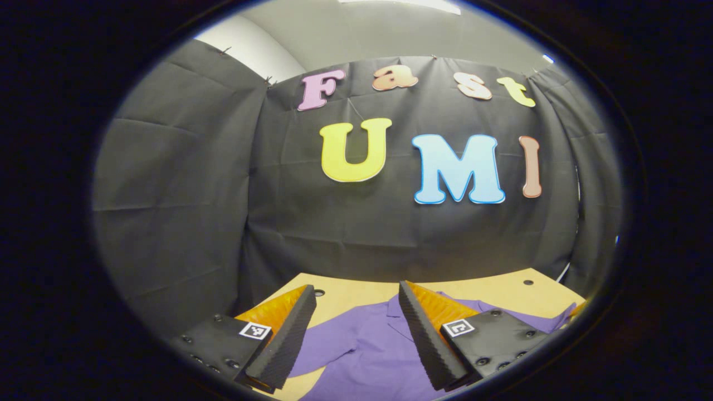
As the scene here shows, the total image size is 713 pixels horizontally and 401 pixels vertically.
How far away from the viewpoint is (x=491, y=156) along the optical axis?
0.601 meters

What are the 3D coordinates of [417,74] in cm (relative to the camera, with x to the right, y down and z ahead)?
(38.0, -90.7, 77.4)

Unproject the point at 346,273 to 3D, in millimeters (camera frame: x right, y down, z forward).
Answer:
(-44, 369, 778)

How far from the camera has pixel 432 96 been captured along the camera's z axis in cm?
73.1

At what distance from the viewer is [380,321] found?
1.349 feet

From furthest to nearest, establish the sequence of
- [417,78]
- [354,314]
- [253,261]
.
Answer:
1. [253,261]
2. [417,78]
3. [354,314]

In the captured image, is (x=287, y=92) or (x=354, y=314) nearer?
(x=354, y=314)

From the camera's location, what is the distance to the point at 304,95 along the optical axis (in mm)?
1026

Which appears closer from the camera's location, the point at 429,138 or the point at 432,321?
the point at 432,321

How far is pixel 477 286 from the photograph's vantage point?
54.5 cm

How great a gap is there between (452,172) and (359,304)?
0.685 meters

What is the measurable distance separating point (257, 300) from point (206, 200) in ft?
2.853

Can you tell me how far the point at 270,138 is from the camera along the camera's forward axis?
40.99 inches

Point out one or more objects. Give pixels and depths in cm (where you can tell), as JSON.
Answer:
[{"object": "desk", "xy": [356, 292], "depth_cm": 62.4}, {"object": "purple shirt", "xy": [373, 356]}]

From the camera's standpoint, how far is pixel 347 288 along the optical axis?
25.67 inches

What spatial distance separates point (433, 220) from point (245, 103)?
154.3 centimetres

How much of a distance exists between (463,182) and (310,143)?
0.808 meters

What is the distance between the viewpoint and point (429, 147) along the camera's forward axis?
0.700m
